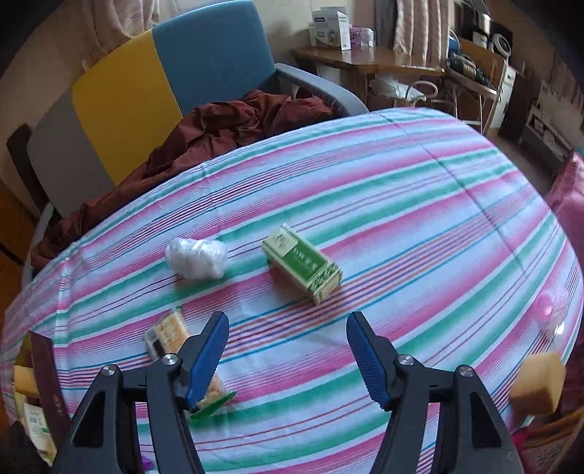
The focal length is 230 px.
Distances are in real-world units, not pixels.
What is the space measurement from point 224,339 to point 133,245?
0.836 ft

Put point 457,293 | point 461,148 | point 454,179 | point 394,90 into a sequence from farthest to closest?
1. point 394,90
2. point 461,148
3. point 454,179
4. point 457,293

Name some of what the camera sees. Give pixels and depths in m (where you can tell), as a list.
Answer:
- tan block (537, 382)
- cracker pack (171, 330): 0.183 m
- green carton (302, 269): 0.183 m

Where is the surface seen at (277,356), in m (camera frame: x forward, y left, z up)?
(0.178, 0.009, -0.087)

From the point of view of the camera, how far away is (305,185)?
0.884 feet

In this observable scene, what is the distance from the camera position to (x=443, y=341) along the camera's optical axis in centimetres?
15.6

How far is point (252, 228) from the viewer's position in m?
0.249

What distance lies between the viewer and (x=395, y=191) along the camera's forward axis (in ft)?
0.811

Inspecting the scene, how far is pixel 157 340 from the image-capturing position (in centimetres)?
17.7

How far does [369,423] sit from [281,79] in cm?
92.8

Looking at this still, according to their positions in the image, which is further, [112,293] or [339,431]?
[112,293]

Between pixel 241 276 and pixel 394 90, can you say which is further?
pixel 394 90

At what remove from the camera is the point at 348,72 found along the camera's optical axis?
1.785 feet

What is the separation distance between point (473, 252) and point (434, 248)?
5.7cm

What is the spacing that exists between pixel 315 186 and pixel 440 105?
1.571 meters

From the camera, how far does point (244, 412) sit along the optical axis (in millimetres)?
155

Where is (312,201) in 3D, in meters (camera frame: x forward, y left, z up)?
(0.256, -0.030, 0.062)

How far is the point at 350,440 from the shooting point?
0.129 m
